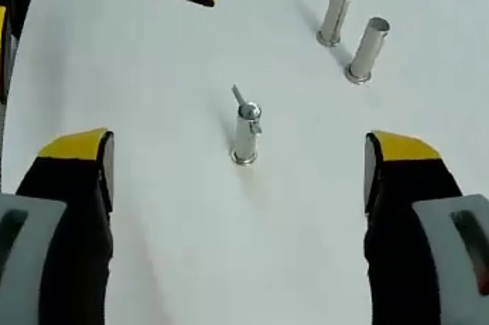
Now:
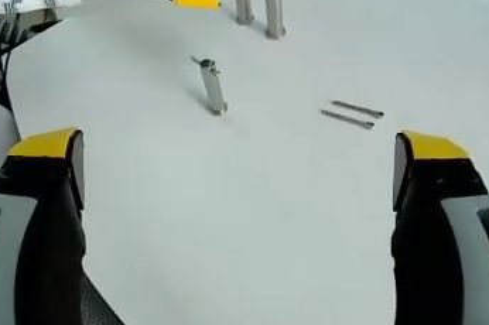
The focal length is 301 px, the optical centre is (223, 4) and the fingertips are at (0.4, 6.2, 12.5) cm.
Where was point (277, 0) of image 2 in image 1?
[379, 39]
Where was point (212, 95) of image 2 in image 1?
[241, 143]
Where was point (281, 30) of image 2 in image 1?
[366, 75]
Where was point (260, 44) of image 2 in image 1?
[335, 81]
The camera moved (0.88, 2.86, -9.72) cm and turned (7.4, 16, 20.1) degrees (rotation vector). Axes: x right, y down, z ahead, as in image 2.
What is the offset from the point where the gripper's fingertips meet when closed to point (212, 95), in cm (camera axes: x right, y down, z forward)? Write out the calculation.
Match in image 1: (241, 143)
Lens distortion: large, but it mostly cancels out here
Without the rotation = (241, 143) rotated by (-7.4, -16, -20.1) degrees = (214, 192)
Disparity in y = 192 − 95 = 97 px
Pixels from centre = 192 − 4 = 188 px
Depth = (focal length × move down − pixels from centre × move ahead) ÷ disparity = (301 × 2.86 − 188 × (-9.72)) ÷ 97 = (860.86 − (-1827.36)) ÷ 97 = 2688.22 ÷ 97 = 27.7 cm
Right of the camera ≈ -1.0 cm
Down from the camera ≈ 8.7 cm
Offset = (right, down, depth) − fingertips = (-1.0, 8.7, 27.7) − (0.4, 6.2, 12.5) = (-1.4, 2.5, 15.2) cm
Would closing now pinch that exact spot? no
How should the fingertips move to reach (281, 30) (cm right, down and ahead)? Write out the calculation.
Match in image 1: (366, 75)
Lens distortion: large, but it mostly cancels out here
Without the rotation = (366, 75) rotated by (-7.4, -16, -20.1) degrees = (297, 71)
Disparity in y = 71 − 30 = 41 px
Pixels from centre = 71 − 4 = 67 px
Depth = (focal length × move down − pixels from centre × move ahead) ÷ disparity = (301 × 2.86 − 67 × (-9.72)) ÷ 41 = (860.86 − (-651.24)) ÷ 41 = 1512.1 ÷ 41 = 36.9 cm
Right of the camera ≈ 7.3 cm
Down from the camera ≈ 3.3 cm
Offset = (right, down, depth) − fingertips = (7.3, 3.3, 36.9) − (0.4, 6.2, 12.5) = (6.9, -2.9, 24.4) cm
Would closing now pinch that exact spot? no
